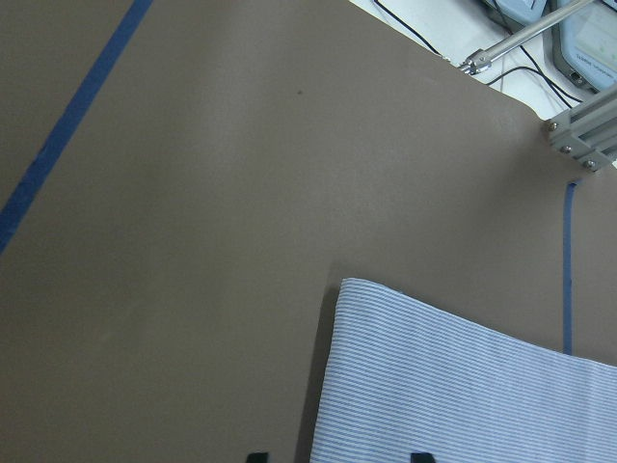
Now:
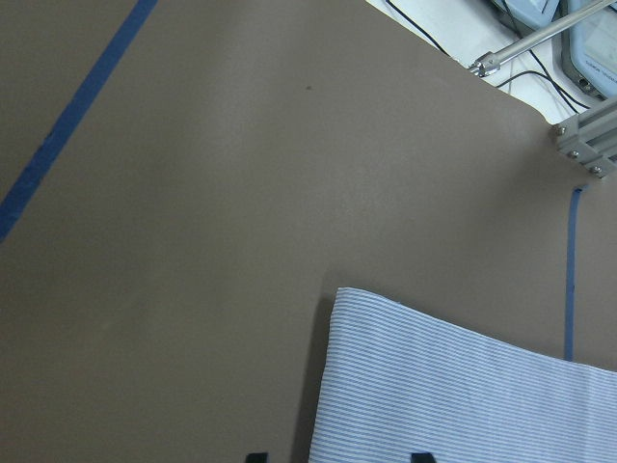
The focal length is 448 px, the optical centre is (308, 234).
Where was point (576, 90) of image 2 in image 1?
[569, 84]
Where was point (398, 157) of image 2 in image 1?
[391, 158]
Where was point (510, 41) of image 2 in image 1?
[500, 38]
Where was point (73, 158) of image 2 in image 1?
[67, 172]
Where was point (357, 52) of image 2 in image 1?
[347, 55]
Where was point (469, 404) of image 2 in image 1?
[470, 402]
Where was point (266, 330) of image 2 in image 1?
[264, 336]
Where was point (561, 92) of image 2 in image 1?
[553, 86]
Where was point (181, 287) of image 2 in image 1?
[178, 297]
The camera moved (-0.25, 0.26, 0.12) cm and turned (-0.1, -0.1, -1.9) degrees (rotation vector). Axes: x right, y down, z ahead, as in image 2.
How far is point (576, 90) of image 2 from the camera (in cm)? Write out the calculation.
Match in image 1: (569, 84)
Lens distortion: small
Without the rotation = (569, 84) rotated by (0.1, 0.1, 1.9) degrees = (575, 92)
Shift in y = 92 - 90 = 2 px, too small to triangulate
Estimated depth ≈ 69.1 cm
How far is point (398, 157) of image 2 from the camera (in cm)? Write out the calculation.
Match in image 1: (391, 158)
Lens distortion: small
Without the rotation = (391, 158) rotated by (0.1, 0.1, 1.9) degrees = (394, 160)
Shift in x = 394 - 398 = -4 px, too small to triangulate
Estimated depth ≈ 34.7 cm
